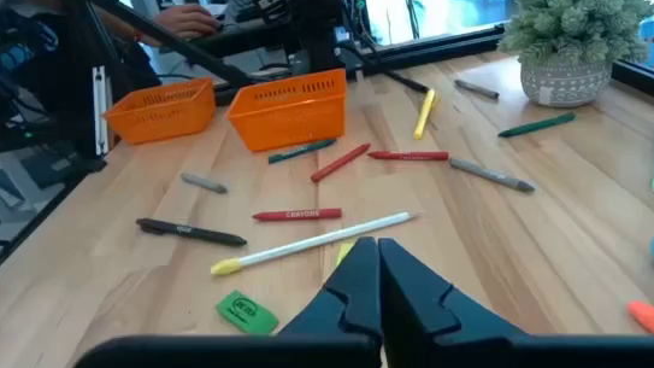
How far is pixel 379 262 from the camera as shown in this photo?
8.7 centimetres

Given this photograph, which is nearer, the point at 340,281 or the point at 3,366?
the point at 340,281

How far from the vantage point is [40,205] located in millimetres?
571

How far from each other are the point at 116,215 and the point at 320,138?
254mm

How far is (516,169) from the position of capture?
36.3 cm

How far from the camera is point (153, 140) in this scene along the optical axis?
24.51 inches

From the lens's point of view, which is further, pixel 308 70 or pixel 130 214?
pixel 308 70

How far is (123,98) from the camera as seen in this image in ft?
2.156

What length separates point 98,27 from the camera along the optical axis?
0.635 meters

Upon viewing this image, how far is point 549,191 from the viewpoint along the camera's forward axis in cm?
32.6

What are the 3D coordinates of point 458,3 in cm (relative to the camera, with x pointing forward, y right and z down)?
(441.2, 150.8, -207.4)

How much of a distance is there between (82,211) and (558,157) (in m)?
0.528

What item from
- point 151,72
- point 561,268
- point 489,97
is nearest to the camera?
point 561,268

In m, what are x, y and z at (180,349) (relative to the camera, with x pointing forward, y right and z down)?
(0.035, -0.013, 0.015)

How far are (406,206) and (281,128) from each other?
20.7 cm

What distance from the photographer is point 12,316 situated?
336mm

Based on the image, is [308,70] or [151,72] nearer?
[308,70]

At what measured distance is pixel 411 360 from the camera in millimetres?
71

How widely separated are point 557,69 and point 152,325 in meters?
0.457

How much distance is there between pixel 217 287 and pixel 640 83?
518 millimetres

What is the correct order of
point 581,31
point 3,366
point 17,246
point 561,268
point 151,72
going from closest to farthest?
point 561,268 → point 3,366 → point 581,31 → point 17,246 → point 151,72

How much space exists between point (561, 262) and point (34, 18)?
872 millimetres

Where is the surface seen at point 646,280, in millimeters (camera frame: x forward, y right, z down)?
(235, 201, 61)
